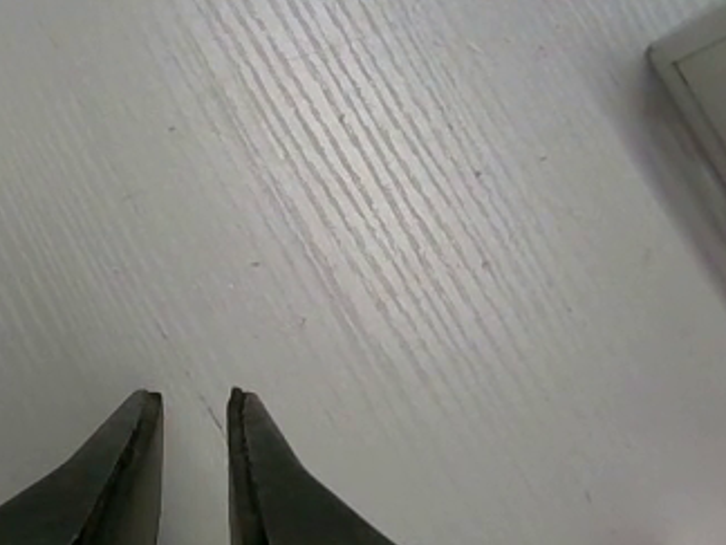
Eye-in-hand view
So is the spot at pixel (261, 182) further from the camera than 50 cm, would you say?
no
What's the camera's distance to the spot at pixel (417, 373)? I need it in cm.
approximately 23.2 cm
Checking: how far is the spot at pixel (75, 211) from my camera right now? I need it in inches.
approximately 8.6 in
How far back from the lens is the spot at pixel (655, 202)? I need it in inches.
approximately 9.6 in
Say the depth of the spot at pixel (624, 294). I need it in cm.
approximately 24.1 cm
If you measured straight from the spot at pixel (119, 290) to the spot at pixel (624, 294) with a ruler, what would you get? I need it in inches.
approximately 5.2 in
